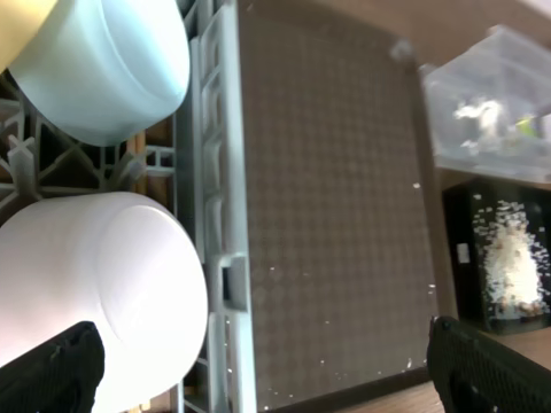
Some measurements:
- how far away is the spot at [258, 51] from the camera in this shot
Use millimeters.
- I'd estimate 364 mm.
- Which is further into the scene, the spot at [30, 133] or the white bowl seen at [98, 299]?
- The spot at [30, 133], I'd say.
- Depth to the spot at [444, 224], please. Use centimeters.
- 45.1 cm, roughly.
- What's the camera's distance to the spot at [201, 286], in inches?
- I'd estimate 8.2 in.
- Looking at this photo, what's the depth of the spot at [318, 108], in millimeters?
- Estimated at 393 mm.
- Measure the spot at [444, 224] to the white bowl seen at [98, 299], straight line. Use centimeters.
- Approximately 40.9 cm.
